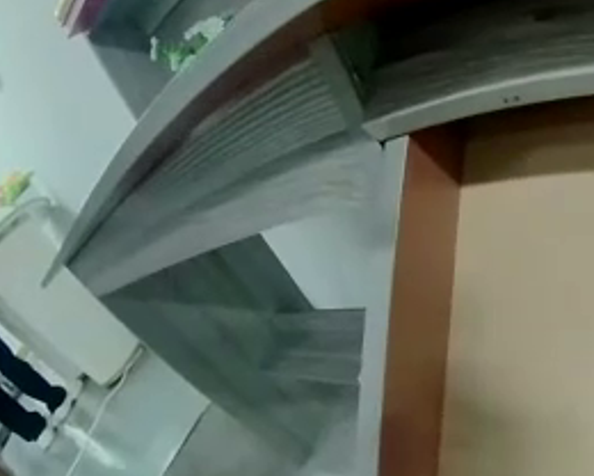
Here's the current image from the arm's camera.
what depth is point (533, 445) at Looks like 10.2 cm.
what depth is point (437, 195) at Looks like 15.8 cm.
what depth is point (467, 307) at Looks like 15.1 cm.
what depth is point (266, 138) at Looks like 19.5 cm.
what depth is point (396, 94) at Looks like 14.0 cm.
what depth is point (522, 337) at Looks like 12.3 cm.
